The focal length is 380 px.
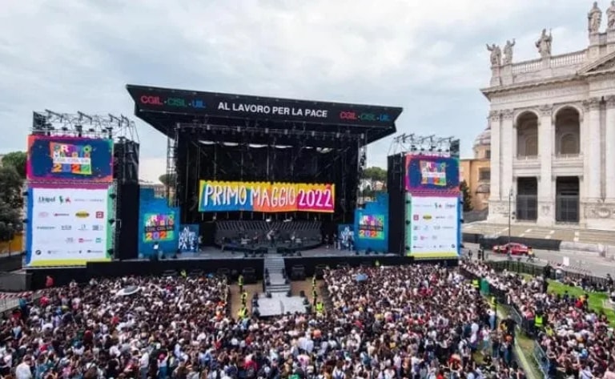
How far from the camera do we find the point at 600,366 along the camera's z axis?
10.3 m

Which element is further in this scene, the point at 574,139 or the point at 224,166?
the point at 574,139

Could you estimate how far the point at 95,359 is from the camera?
10.2m

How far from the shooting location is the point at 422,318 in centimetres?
1430

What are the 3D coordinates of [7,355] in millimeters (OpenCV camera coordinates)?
(-7972, 4406, 10164)

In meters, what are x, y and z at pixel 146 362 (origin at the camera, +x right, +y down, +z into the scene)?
(-4.22, 4.52, 9.99)

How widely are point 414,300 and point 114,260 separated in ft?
59.5

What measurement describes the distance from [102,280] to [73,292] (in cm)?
390

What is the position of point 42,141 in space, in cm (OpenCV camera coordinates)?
(-1550, -281, 2239)

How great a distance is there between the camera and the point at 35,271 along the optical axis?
874 inches

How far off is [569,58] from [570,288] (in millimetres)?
29427

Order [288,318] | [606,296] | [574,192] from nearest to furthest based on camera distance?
[288,318], [606,296], [574,192]

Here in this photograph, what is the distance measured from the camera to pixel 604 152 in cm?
3919

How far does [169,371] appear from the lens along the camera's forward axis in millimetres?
10367

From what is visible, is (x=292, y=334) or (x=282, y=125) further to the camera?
(x=282, y=125)

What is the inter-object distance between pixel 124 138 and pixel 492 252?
32.7 metres

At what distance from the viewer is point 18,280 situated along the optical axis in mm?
22047

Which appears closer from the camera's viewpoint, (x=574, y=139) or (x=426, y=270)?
(x=426, y=270)

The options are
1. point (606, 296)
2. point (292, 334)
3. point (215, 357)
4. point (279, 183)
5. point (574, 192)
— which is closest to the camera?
point (215, 357)

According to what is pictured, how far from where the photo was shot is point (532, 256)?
32.3m

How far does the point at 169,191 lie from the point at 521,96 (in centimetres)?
3976

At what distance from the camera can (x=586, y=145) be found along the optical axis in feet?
133

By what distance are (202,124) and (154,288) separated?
13334mm
